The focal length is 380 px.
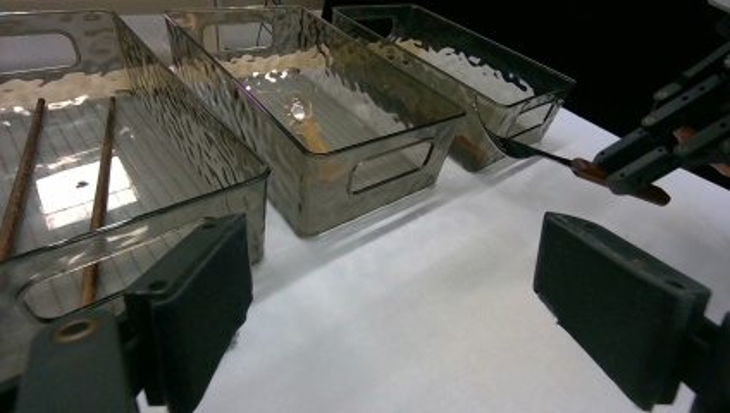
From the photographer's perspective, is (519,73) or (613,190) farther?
(519,73)

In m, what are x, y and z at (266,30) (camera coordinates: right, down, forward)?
(-0.114, -0.203, 0.427)

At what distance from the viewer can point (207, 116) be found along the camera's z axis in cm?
24.0

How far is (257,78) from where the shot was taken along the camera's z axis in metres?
0.443

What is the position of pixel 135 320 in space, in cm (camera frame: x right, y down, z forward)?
(-4.0, 2.0, 6.4)

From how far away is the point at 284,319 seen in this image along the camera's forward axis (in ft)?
0.735

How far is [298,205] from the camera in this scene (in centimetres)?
25.6

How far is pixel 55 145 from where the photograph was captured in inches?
11.56

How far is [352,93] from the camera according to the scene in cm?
40.8

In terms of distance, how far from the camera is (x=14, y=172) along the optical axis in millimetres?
266

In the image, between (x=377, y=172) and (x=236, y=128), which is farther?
(x=377, y=172)

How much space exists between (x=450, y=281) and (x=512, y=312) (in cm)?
4.7

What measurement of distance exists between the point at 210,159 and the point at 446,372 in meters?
0.210

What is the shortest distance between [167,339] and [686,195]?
1.774 feet

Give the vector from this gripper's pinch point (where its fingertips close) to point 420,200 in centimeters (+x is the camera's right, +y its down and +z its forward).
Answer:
(4.0, -1.3, 21.8)

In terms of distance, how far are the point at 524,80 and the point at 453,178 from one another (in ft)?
0.616

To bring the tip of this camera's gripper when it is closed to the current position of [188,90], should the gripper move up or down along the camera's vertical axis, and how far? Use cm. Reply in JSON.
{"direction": "up", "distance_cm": 8.6}

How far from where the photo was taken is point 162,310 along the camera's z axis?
2.45 inches

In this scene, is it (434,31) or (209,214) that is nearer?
(209,214)

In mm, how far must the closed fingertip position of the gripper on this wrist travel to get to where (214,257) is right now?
54

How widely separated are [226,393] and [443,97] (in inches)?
10.45

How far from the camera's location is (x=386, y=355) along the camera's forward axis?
0.219 m

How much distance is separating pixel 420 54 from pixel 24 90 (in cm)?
46.5

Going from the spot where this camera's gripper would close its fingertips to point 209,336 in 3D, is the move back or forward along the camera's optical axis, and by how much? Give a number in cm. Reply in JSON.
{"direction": "back", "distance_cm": 3.8}

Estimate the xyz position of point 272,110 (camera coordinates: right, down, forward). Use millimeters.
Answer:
(-97, -101, 395)

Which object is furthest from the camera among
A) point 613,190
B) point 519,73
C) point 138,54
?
point 519,73

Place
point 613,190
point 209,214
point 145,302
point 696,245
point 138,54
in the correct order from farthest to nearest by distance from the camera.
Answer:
1. point 696,245
2. point 138,54
3. point 613,190
4. point 209,214
5. point 145,302
